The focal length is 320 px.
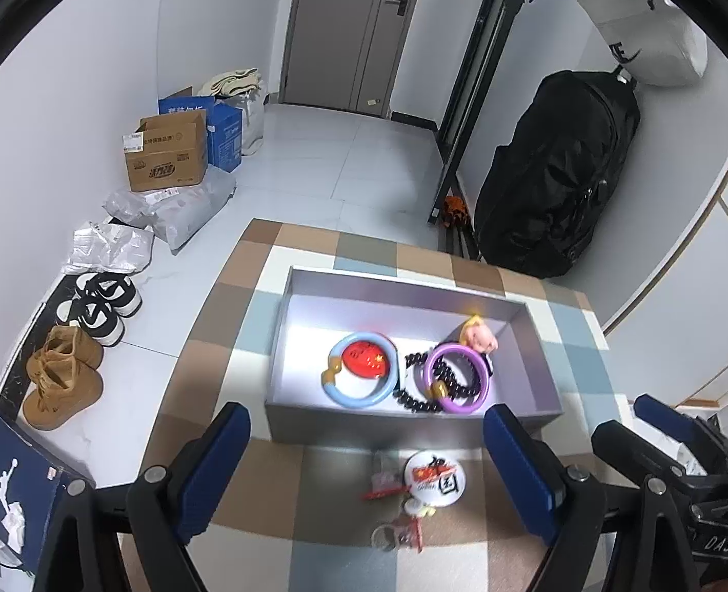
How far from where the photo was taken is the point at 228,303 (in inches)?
9.66

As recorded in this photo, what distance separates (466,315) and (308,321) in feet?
0.402

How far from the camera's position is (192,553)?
0.379 ft

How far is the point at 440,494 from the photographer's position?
16.3cm

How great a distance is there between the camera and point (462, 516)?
0.163 metres

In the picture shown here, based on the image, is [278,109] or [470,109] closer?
[470,109]

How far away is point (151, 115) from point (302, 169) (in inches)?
28.18

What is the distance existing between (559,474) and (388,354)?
0.162 metres

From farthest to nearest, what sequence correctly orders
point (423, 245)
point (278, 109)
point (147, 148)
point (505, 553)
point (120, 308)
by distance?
point (278, 109) > point (423, 245) > point (147, 148) > point (120, 308) > point (505, 553)

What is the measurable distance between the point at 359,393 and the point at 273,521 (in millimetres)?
107

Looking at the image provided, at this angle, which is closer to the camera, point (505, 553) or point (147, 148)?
point (505, 553)

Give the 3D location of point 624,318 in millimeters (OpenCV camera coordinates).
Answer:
(444, 25, 403)

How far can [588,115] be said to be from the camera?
0.331 m

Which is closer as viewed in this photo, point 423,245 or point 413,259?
point 413,259

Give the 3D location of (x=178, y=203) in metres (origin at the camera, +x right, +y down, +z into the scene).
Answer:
(-0.560, -0.292, 0.816)

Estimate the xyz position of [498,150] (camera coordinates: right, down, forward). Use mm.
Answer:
(307, -344, 630)

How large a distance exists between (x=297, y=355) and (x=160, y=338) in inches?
24.43

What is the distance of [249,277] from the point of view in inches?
10.61

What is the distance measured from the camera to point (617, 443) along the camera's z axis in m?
0.092

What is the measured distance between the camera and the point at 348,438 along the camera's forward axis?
0.169 m

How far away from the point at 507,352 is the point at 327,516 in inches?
7.26

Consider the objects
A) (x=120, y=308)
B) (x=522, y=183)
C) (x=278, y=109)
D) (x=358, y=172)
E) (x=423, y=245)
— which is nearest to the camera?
(x=522, y=183)

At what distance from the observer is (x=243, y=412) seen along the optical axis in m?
0.100
